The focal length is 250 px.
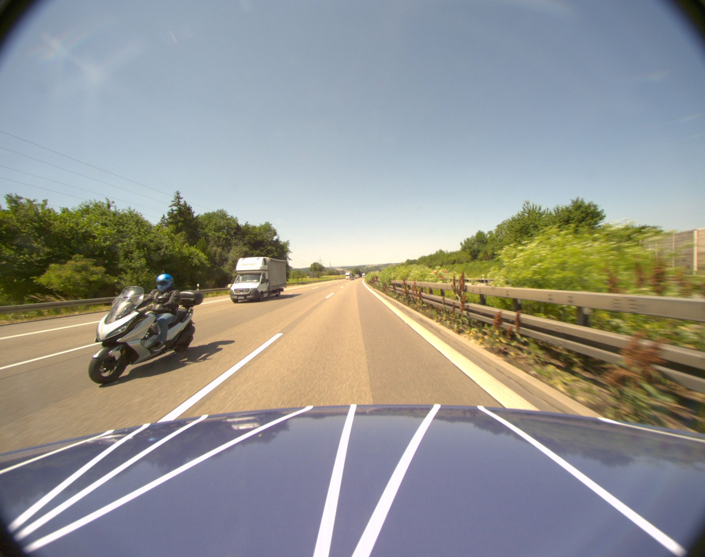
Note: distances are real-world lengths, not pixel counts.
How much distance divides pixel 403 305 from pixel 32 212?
83.4ft

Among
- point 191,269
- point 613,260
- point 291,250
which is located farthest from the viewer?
point 291,250

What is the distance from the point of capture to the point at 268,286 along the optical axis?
61.8 feet

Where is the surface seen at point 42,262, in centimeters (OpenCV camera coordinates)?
(-2152, -131, 1708)

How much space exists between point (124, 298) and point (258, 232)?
147 feet

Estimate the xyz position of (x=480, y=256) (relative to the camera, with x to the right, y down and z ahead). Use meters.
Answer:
(28.86, -5.62, 56.59)

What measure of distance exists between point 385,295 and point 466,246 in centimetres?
6211

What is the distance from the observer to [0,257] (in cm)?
1578

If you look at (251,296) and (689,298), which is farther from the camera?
(251,296)

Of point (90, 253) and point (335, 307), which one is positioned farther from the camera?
point (90, 253)

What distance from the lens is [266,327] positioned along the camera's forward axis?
863cm

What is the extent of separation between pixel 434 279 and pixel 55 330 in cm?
1665

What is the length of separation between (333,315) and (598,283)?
8.59 metres

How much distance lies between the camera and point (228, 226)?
54081mm

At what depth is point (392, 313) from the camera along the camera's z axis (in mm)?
10599

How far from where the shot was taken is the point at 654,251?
3147mm

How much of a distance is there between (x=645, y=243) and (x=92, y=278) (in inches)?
1002

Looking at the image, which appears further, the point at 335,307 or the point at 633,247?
the point at 335,307

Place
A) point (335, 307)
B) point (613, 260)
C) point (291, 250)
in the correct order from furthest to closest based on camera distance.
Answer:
point (291, 250) → point (335, 307) → point (613, 260)

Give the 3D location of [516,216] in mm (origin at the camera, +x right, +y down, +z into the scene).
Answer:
(30073, -12068, 45822)

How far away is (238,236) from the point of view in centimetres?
5350

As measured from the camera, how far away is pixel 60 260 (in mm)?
17533

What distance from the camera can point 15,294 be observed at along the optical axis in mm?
17215
